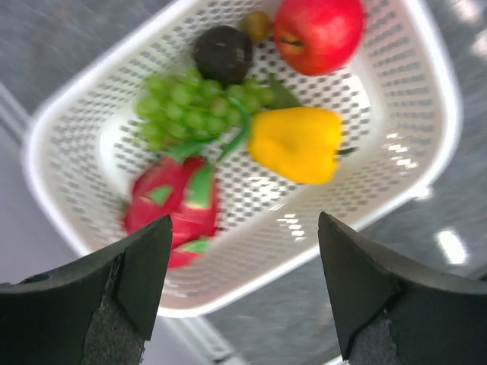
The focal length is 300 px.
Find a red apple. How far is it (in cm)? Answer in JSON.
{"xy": [316, 32], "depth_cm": 23.9}
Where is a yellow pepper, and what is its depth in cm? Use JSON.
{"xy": [294, 141], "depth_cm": 27.1}
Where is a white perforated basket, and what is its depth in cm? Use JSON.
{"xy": [394, 95], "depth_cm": 28.9}
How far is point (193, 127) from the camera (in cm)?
29.0
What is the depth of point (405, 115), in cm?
28.4
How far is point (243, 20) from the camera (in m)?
0.28
